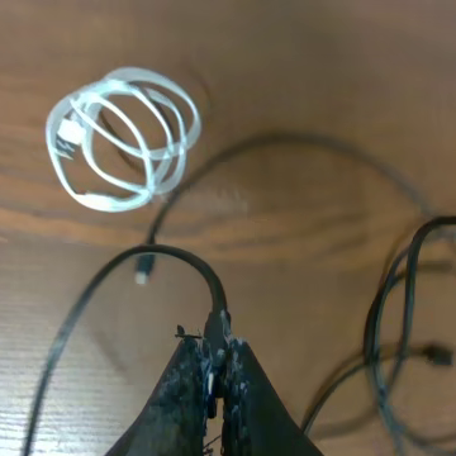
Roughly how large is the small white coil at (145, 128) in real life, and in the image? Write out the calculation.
Actual span ≈ 12.2 cm
Edges: (57, 174), (194, 104)
Span in the image = √((194 − 57)² + (174 − 104)²) = 154 px
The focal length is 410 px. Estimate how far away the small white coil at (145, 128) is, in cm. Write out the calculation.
Depth = focal length × actual span ÷ span in the image = 410 × 12.2 ÷ 154 = 32.5 cm
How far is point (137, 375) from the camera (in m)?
0.307
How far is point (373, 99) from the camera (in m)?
0.367
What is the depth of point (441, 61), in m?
0.384
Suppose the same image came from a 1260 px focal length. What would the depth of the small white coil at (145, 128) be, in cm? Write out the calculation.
Depth = focal length × actual span ÷ span in the image = 1260 × 12.2 ÷ 154 = 99.8 cm
